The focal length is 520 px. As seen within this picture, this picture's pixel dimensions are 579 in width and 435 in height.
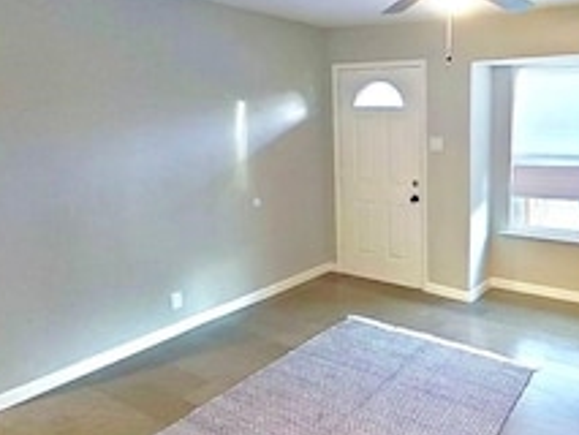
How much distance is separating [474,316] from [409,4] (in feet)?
8.15

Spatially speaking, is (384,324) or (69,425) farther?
(384,324)

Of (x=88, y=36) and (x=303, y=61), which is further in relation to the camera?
(x=303, y=61)

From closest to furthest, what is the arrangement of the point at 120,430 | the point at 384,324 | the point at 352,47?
the point at 120,430 < the point at 384,324 < the point at 352,47

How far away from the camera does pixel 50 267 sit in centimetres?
358

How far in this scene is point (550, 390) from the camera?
109 inches

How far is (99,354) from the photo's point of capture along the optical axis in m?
3.84

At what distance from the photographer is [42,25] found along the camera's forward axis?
3.34 metres

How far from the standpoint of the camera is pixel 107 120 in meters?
3.65

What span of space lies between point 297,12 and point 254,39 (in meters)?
0.41

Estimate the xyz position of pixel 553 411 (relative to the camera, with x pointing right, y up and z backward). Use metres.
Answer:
(1.43, -1.04, -2.59)

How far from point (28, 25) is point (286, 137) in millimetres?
2037

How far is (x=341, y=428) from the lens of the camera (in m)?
2.76

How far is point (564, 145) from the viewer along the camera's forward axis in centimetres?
382

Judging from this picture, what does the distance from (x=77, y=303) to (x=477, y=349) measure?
8.15 ft

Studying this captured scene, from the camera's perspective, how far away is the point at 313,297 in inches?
184

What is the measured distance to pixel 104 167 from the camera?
12.1ft

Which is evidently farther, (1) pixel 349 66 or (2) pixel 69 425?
(1) pixel 349 66

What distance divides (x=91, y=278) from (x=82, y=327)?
0.96 feet

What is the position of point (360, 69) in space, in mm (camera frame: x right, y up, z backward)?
(725, 1376, -4695)

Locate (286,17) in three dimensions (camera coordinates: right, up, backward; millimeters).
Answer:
(67, 1712, -4464)

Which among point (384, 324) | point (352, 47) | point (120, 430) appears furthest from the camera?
point (352, 47)

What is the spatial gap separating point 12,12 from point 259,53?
5.51 ft
